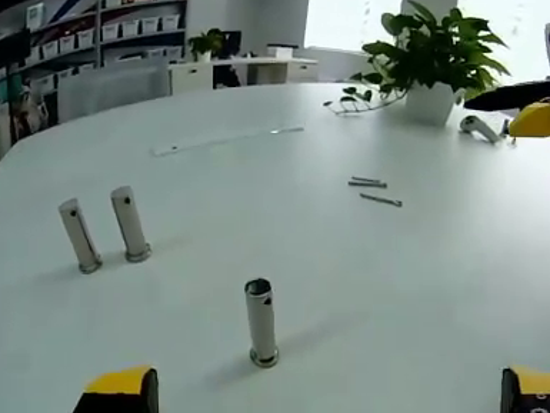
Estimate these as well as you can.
Query: is the surface at x=237, y=87 further away than 2 metres from cam
Result: Nope.
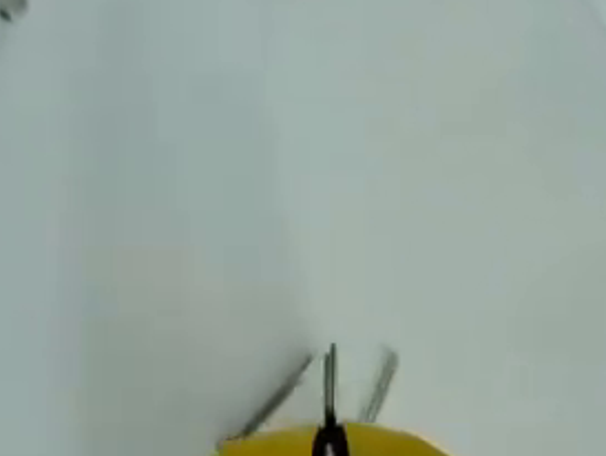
Query: is the surface at x=456, y=54 further away than 0.5 metres from cam
Result: Nope.
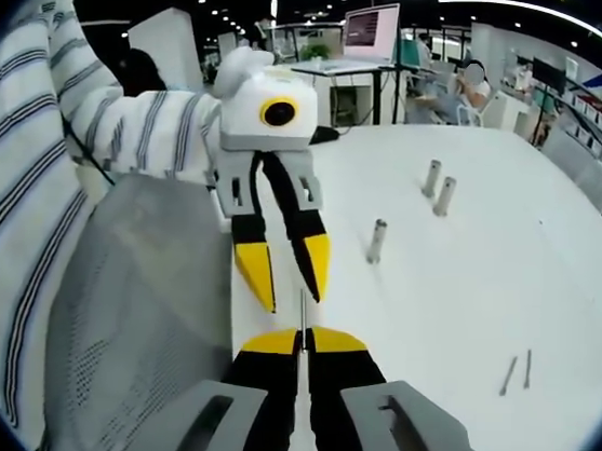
Query: is the surface at x=258, y=342 further away than 0.062 metres from cam
Result: Yep.
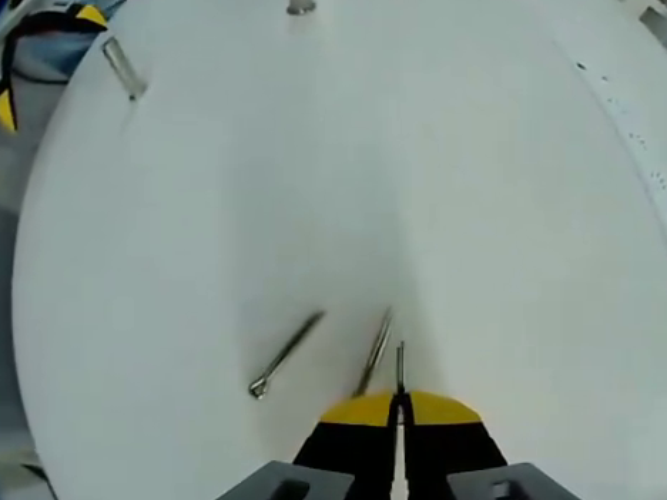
Query: is the surface at x=392, y=157 further away than 0.3 metres from cam
Result: Nope.
